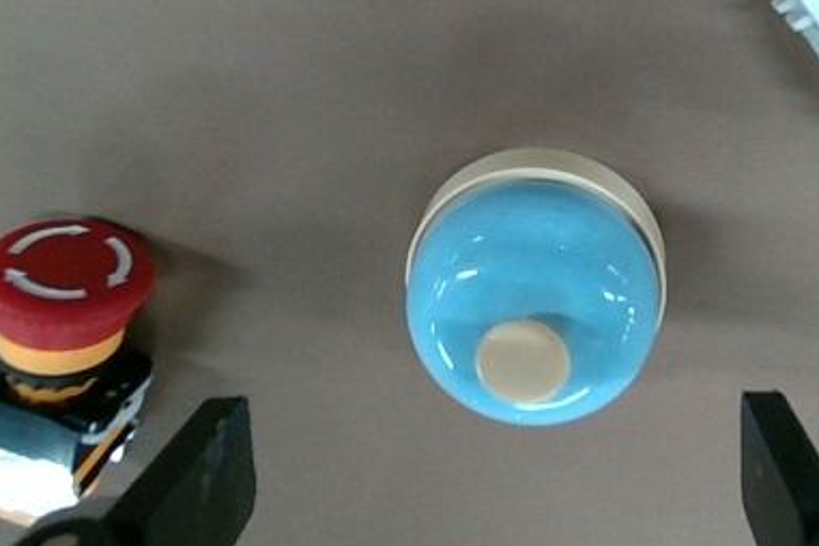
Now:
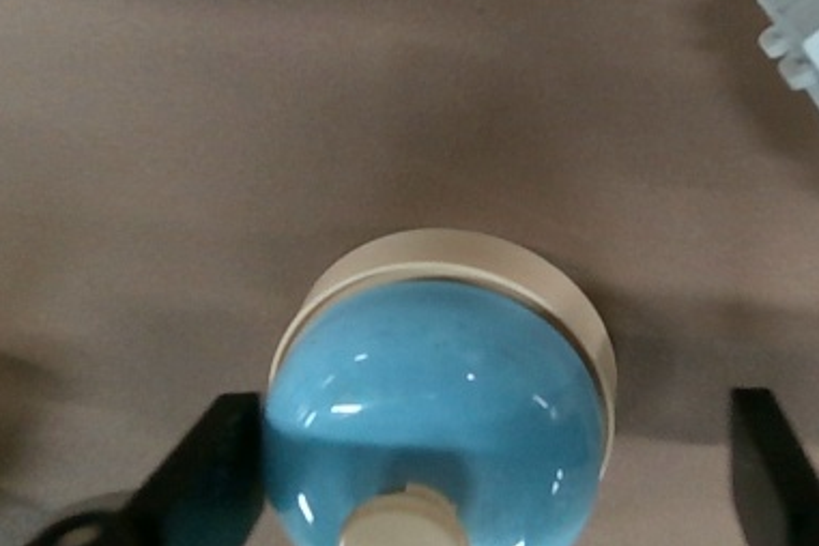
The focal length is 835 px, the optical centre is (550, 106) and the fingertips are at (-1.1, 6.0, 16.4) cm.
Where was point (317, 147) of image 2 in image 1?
[442, 86]
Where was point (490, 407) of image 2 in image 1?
[578, 268]
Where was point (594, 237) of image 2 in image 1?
[650, 153]
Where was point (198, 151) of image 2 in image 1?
[352, 92]
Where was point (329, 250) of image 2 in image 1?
[451, 165]
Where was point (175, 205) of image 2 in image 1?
[333, 133]
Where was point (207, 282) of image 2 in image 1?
[356, 193]
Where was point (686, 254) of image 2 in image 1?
[719, 165]
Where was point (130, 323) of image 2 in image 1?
[296, 226]
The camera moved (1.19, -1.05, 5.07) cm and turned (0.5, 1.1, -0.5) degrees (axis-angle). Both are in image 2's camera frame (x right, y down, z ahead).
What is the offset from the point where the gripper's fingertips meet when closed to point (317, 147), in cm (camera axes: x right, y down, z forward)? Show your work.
In image 1: (442, 86)
Lens distortion: small
With the camera's turn undone = (442, 86) rotated by (-0.5, -1.1, 0.5) degrees = (426, 92)
Shift in x = 426 − 317 = 109 px
Pixels from centre = 426 − 550 = -124 px
Depth = (focal length × move right − pixels from centre × move ahead) ÷ shift = (835 × 1.19 − (-124) × 5.07) ÷ 109 = (993.65 − (-628.68)) ÷ 109 = 1622.33 ÷ 109 = 14.9 cm
Right of the camera = (x − centre x) × depth ÷ focal length = (317 − 550) × 14.9 ÷ 835 = -4.2 cm
Down from the camera = (y − centre y) × depth ÷ focal length = (147 − 106) × 14.9 ÷ 835 = 0.7 cm
Offset = (right, down, depth) − fingertips = (-4.2, 0.7, 14.9) − (-1.1, 6.0, 16.4) = (-3.1, -5.3, -1.5) cm
Is that point where the fingertips would close? no
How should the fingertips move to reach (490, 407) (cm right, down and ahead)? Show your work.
In image 1: (578, 268)
Lens distortion: small
With the camera's turn undone = (578, 268) rotated by (-0.5, -1.1, 0.5) degrees = (561, 276)
Shift in y = 276 − 407 = -131 px
Pixels from centre = 276 − 106 = 170 px
Depth = (focal length × move down − pixels from centre × move ahead) ÷ shift = (835 × (-1.05) − 170 × 5.07) ÷ (-131) = (-876.75 − 861.9) ÷ (-131) = -1738.65 ÷ (-131) = 13.3 cm
Right of the camera = (x − centre x) × depth ÷ focal length = (490 − 550) × 13.3 ÷ 835 = -1.0 cm
Down from the camera = (y − centre y) × depth ÷ focal length = (407 − 106) × 13.3 ÷ 835 = 4.8 cm
Offset = (right, down, depth) − fingertips = (-1.0, 4.8, 13.3) − (-1.1, 6.0, 16.4) = (0.1, -1.2, -3.1) cm
Is that point where the fingertips would close? maybe
